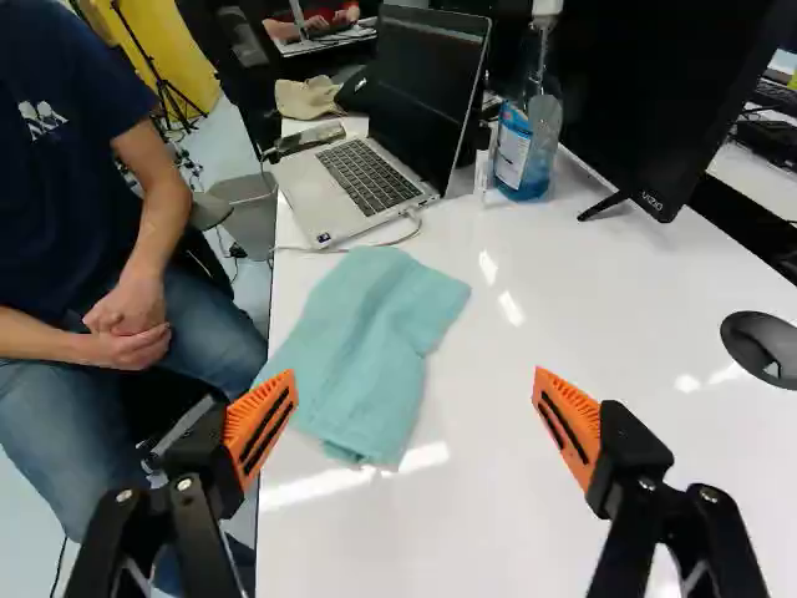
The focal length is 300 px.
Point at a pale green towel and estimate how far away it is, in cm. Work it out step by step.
Location: (374, 340)
Edge pixels: (317, 440), (412, 256)
Span in pixels = √((412 - 317)² + (440 - 256)²) = 207 px
True span ≈ 23.1 cm
Distance from the camera = focal length × true span / span in pixels = 300 × 23.1 / 207 = 33.5 cm
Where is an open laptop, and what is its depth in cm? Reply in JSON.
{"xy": [361, 173], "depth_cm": 54.9}
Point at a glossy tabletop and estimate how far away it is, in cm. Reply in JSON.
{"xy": [522, 498], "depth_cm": 22.8}
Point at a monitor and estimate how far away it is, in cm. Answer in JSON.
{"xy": [661, 101], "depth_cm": 30.7}
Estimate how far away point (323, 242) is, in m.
0.44
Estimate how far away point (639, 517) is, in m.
0.09
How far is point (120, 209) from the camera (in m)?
0.63
